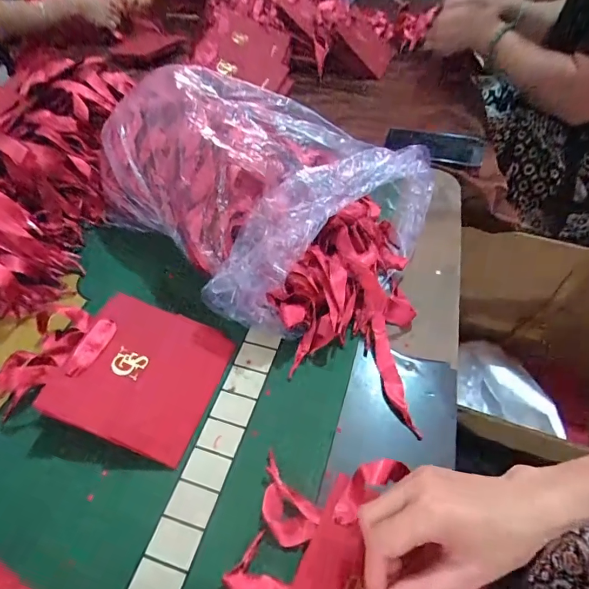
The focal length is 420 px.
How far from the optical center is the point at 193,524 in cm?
35.6

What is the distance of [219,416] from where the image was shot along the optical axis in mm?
415

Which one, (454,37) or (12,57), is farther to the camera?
(12,57)

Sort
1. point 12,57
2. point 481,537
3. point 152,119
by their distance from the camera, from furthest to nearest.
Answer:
point 12,57, point 152,119, point 481,537

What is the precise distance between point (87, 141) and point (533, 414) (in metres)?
0.87

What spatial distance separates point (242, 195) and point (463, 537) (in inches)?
14.24

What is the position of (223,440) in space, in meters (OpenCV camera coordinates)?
(-0.068, 0.140, 0.401)

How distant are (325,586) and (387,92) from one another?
2.684 feet

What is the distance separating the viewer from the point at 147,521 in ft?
1.16

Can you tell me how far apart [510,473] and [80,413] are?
1.189ft

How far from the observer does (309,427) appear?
1.356 feet

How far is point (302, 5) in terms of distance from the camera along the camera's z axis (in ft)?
3.10

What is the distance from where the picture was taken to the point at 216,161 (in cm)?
44.7

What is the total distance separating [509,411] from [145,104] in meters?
0.78

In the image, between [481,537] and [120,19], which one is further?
[120,19]

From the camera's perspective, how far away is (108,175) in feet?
1.80

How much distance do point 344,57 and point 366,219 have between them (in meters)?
0.57

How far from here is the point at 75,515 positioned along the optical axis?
1.164 ft

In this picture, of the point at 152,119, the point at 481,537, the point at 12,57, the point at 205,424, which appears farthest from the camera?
the point at 12,57

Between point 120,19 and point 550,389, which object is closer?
point 550,389

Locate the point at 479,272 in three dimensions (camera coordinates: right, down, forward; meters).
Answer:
(0.353, -0.043, 0.797)

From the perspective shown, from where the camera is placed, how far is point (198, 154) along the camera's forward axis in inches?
18.02

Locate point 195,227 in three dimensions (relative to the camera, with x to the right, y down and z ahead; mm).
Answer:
(-107, -72, 451)
